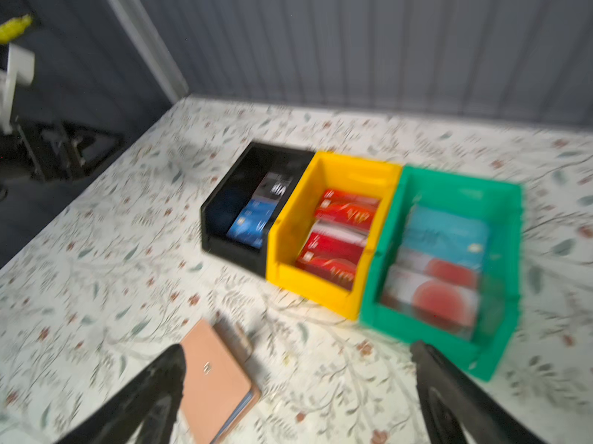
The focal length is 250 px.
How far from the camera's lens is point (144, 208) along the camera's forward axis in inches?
19.63

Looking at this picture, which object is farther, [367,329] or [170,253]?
[170,253]

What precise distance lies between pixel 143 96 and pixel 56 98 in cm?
19.1

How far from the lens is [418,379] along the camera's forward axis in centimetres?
9.3

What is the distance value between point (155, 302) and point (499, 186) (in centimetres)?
46.3

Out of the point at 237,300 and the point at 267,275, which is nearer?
the point at 267,275

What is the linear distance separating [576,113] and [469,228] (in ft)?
0.923

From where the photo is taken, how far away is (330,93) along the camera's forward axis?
54.2 cm

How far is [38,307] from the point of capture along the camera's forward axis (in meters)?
0.427

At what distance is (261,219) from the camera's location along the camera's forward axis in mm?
385

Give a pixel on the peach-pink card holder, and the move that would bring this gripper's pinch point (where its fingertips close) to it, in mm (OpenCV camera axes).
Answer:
(213, 381), offset (-96, 117, 188)

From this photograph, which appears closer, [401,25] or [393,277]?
[393,277]

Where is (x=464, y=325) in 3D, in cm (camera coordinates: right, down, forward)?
(17.4, 9.9, 25.3)

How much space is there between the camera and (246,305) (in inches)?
13.29

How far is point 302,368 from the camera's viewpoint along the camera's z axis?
281mm

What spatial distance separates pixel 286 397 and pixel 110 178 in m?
0.591

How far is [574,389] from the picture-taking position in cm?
21.7

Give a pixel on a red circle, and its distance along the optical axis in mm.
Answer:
(433, 296), 270 mm

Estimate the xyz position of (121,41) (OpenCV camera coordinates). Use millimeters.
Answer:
(-431, -416, 621)
